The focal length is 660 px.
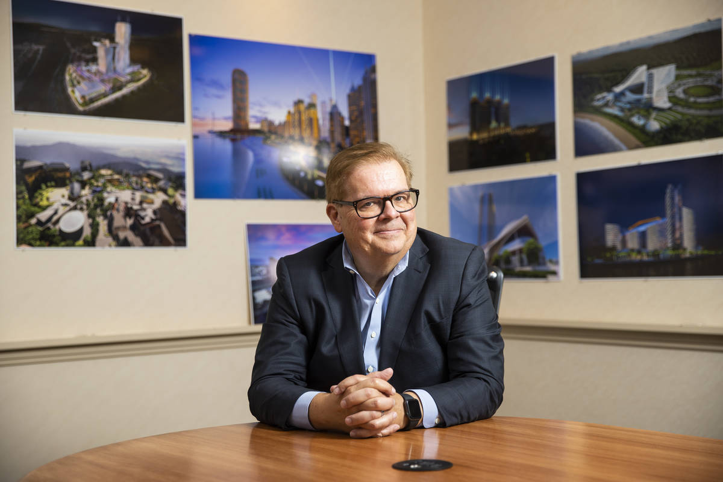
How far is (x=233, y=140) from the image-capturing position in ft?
12.1

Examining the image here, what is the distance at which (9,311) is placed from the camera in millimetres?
3096

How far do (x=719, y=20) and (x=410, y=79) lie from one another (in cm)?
183

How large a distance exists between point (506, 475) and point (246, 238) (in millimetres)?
2715

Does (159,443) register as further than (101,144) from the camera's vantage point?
No

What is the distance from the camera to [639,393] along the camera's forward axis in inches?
128

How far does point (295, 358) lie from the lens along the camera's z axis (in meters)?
1.94

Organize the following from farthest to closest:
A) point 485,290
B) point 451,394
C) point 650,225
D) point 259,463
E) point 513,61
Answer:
point 513,61
point 650,225
point 485,290
point 451,394
point 259,463

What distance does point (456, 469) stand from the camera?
1254 mm

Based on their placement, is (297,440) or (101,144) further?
(101,144)

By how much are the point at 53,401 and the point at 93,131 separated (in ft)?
4.38

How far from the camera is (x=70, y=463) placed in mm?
1417

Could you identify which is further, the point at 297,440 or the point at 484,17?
the point at 484,17

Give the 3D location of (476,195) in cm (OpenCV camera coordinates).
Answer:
(70, -28, 400)

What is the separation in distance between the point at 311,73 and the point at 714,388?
273 centimetres

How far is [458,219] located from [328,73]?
1203mm

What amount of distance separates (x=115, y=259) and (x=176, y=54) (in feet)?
3.77

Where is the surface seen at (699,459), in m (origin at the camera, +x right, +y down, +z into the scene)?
(0.67, 0.43, 1.31)

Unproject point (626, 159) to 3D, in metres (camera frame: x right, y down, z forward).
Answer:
(1.35, -0.42, 3.35)

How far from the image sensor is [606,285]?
3408mm

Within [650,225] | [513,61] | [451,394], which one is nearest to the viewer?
[451,394]

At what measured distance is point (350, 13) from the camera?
4.08 metres

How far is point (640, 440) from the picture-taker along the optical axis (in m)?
1.47
